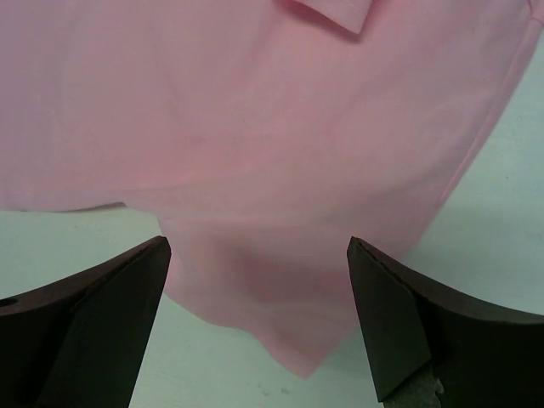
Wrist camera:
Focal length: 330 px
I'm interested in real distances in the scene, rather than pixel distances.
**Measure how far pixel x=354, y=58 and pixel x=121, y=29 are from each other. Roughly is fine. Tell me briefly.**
Estimated: 6 inches.

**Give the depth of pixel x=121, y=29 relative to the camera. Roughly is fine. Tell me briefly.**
About 9 inches.

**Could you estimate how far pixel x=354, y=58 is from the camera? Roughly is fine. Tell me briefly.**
The depth is 8 inches.

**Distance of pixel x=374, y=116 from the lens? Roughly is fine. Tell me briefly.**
About 8 inches from the camera.

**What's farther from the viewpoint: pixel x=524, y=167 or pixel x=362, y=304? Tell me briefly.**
It's pixel x=524, y=167.

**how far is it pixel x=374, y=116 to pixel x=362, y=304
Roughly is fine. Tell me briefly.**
They're about 5 inches apart.

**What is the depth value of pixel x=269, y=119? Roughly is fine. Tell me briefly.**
Estimated at 8 inches.

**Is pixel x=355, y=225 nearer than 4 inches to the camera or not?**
nope

